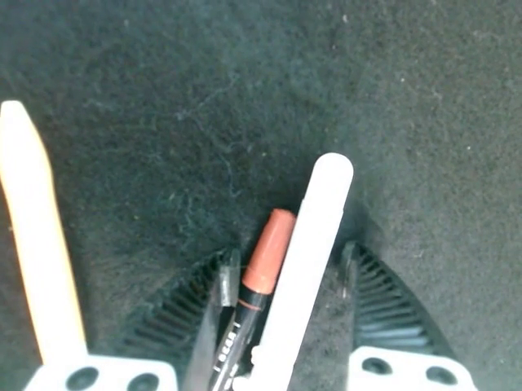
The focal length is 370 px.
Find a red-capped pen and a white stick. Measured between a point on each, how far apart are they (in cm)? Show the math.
Red-capped pen: pixel (263, 259), depth ≈ 12.6 cm
White stick: pixel (315, 233), depth ≈ 12.2 cm
Offset in the image plane ≈ 2.0 cm
Depth offset = 12.6 − 12.2 = 0.4 cm
Distance = √(offset in the image plane² + depth offset²) = √(2.0² + 0.4²) = 2.0 cm
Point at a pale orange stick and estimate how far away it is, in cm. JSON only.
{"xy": [33, 244], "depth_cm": 11.9}
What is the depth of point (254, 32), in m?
0.122
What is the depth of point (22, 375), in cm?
13.2
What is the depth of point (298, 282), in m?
0.121
